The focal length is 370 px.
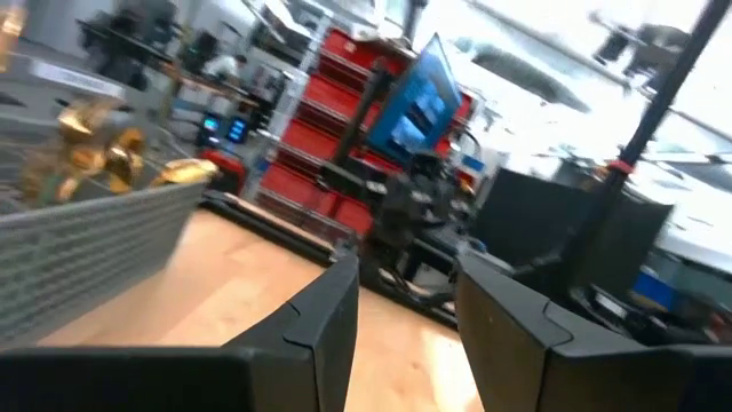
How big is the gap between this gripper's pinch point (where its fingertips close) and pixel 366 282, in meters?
0.672

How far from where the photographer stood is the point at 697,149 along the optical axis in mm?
3376

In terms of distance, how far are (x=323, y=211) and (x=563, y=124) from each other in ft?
10.076

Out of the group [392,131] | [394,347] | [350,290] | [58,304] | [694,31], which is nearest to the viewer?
[350,290]

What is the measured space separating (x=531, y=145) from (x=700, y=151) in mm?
1496

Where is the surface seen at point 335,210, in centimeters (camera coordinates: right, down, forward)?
(-23.3, 0.2, 260.8)

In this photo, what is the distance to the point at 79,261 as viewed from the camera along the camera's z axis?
0.301 metres

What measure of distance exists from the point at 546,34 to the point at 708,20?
10.441 feet

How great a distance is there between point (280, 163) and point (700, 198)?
4.125 metres

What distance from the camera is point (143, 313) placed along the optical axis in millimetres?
388

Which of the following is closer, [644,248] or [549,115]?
[644,248]

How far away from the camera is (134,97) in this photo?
1.317ft

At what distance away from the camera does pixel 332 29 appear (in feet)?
7.473

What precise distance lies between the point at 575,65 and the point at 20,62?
13.383 feet

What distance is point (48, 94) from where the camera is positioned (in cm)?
30.0

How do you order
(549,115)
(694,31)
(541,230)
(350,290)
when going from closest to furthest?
(350,290) → (694,31) → (541,230) → (549,115)

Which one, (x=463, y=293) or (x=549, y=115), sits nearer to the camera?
(x=463, y=293)

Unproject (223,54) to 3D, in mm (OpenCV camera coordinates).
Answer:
(-1729, -1847, 4380)

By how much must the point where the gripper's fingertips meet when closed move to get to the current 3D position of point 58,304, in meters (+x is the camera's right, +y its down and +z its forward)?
(-0.269, 0.060, 0.196)

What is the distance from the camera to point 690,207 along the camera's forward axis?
377.6cm

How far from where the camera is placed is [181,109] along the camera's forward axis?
4.619 meters

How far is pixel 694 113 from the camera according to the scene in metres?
3.129

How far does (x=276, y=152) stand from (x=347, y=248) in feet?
6.363

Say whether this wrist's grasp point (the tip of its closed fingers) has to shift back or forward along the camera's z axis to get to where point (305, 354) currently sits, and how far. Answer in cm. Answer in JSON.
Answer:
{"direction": "back", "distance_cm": 5.4}

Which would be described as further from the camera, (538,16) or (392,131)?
(538,16)

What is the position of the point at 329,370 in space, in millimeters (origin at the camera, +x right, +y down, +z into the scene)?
(-7, 30, 70)

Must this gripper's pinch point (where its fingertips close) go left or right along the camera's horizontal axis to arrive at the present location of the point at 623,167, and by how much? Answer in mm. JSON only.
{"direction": "right", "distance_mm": 481}
